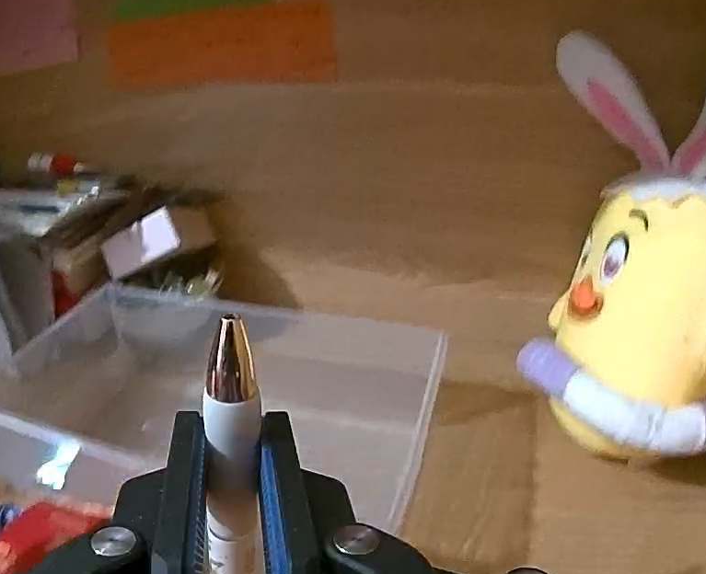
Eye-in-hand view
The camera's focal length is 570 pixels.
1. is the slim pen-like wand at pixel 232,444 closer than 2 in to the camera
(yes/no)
No
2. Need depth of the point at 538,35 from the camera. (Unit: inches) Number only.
14.5
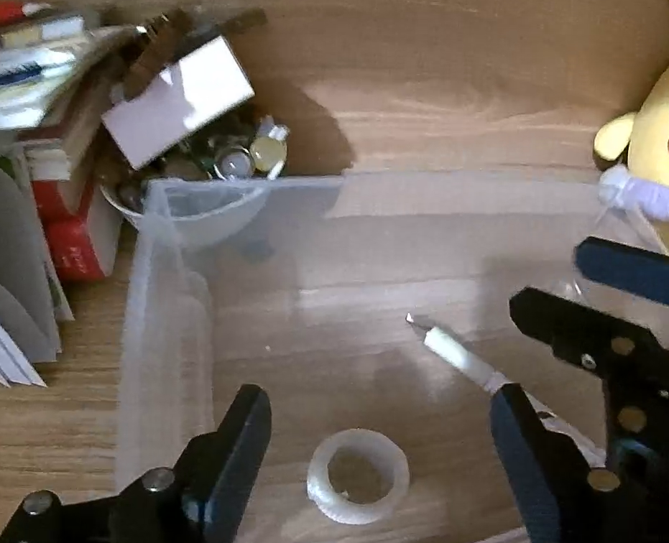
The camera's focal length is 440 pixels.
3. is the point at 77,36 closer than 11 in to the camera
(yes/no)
Yes
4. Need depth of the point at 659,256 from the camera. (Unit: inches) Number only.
5.1
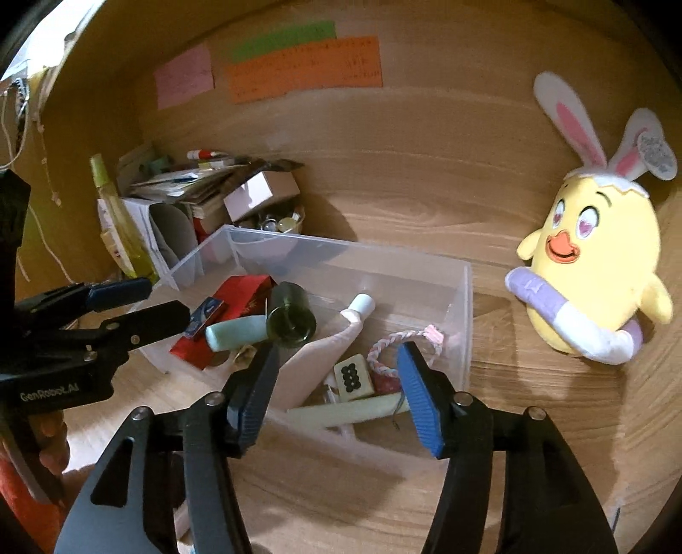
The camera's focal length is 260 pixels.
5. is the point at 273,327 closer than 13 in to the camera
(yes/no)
Yes
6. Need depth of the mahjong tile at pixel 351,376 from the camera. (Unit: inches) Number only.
7.3
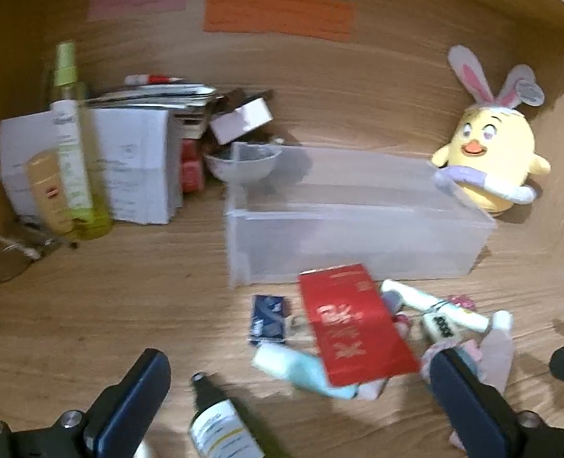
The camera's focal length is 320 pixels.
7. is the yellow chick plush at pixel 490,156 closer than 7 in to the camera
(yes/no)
No
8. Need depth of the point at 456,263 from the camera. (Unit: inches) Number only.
11.5
